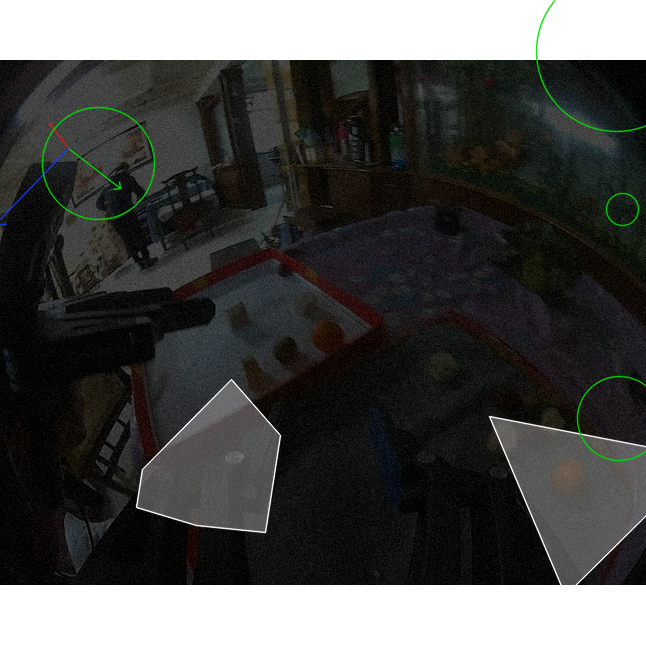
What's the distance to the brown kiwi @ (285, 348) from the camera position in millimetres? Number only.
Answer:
240
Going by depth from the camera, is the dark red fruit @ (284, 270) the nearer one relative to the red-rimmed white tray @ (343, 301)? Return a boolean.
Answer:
false
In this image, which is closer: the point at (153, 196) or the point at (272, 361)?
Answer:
point at (272, 361)
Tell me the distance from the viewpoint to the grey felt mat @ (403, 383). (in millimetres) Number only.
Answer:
223
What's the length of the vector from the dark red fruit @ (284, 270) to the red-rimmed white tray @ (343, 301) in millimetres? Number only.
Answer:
125
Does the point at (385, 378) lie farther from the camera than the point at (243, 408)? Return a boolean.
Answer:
true
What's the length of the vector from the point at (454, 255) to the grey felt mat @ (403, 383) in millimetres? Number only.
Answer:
303
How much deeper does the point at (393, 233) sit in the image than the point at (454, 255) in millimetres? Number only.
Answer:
72
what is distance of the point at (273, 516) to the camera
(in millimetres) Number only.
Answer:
154
